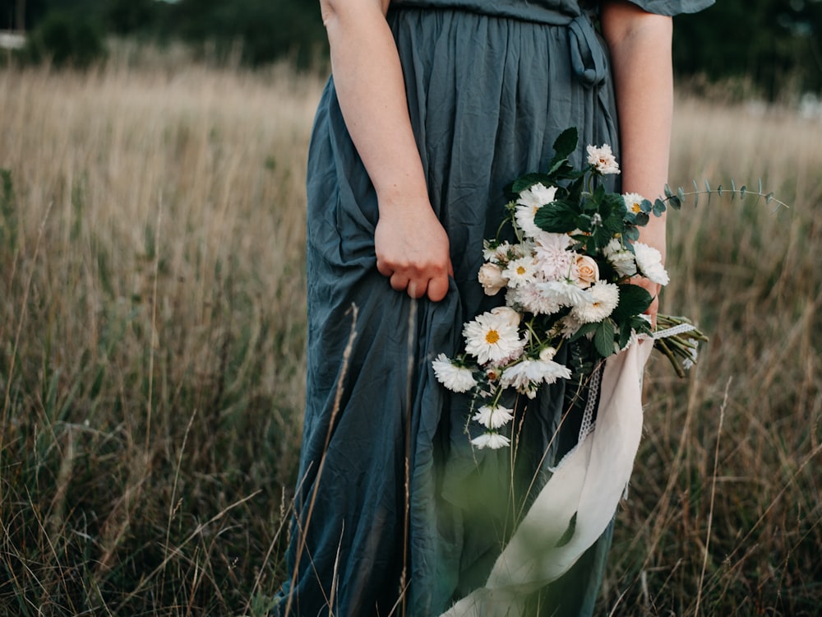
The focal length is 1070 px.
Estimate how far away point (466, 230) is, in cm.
124.2
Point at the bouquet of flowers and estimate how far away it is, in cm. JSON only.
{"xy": [561, 286], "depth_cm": 112.4}
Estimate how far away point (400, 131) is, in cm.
119.5
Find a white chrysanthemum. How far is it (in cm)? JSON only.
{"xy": [533, 375], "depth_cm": 115.4}
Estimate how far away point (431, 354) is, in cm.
122.1
